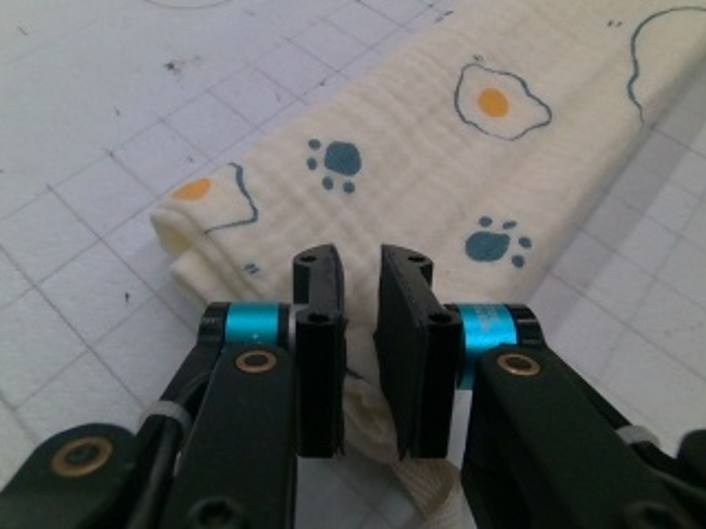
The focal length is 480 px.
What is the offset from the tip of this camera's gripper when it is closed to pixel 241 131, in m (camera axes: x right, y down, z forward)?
(-0.035, -0.050, 0.036)

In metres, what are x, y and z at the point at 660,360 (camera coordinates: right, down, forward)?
(0.079, 0.025, 0.131)

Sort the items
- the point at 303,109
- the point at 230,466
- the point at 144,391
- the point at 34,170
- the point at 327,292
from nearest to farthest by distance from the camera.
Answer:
the point at 230,466 < the point at 327,292 < the point at 144,391 < the point at 34,170 < the point at 303,109

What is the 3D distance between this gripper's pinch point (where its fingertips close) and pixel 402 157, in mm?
39

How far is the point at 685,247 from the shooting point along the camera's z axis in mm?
151

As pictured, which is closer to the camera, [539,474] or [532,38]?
[539,474]

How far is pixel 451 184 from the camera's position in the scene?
13.2cm

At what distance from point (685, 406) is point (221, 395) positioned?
11.9 centimetres

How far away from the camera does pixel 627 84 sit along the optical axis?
0.527ft

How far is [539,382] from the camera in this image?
66mm

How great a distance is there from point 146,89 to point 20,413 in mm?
107

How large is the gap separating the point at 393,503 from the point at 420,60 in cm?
12.0

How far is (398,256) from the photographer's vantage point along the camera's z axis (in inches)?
3.72

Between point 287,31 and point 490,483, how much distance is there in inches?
6.59

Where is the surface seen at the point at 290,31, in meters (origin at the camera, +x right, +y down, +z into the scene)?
(-0.024, -0.088, 0.179)

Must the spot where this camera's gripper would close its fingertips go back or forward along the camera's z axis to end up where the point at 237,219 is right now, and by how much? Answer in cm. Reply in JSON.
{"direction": "back", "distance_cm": 1.9}

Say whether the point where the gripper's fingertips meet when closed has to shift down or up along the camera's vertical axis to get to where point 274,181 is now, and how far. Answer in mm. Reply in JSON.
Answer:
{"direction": "up", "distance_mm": 25}

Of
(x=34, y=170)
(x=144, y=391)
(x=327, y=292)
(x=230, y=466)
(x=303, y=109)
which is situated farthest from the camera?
(x=303, y=109)

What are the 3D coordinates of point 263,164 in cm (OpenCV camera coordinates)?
(-1.9, -2.1, 10.1)

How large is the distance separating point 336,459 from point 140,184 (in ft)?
0.307

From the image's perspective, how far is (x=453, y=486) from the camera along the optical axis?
0.290 ft

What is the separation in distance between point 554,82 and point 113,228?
140 mm

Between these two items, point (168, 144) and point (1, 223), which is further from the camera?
point (168, 144)

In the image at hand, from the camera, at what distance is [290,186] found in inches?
3.99

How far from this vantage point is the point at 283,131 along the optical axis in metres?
0.108

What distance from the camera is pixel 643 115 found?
0.158 metres

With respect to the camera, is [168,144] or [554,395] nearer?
[554,395]
